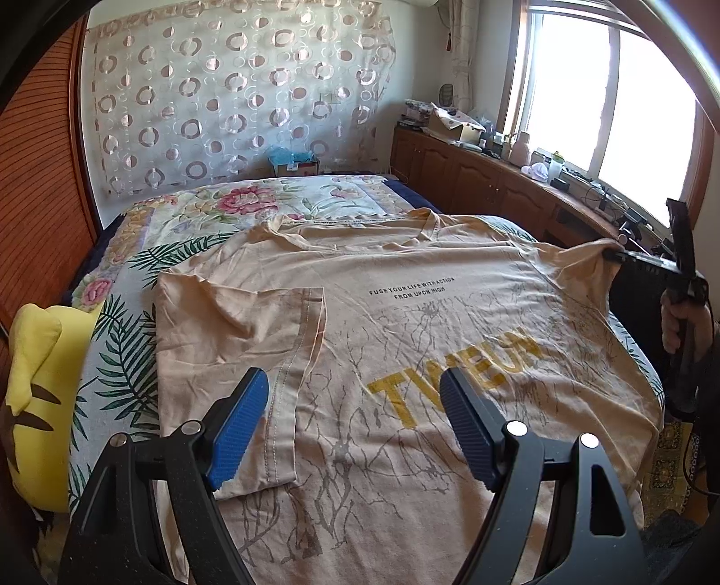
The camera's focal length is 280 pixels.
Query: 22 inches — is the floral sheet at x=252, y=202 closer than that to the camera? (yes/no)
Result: No.
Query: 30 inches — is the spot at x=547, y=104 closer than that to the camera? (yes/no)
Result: No.
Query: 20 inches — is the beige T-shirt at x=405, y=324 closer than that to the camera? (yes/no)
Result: Yes.
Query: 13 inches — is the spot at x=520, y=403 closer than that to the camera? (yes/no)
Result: Yes.
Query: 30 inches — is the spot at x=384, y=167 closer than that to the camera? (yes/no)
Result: No.
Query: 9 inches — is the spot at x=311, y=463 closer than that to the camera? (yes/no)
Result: Yes.
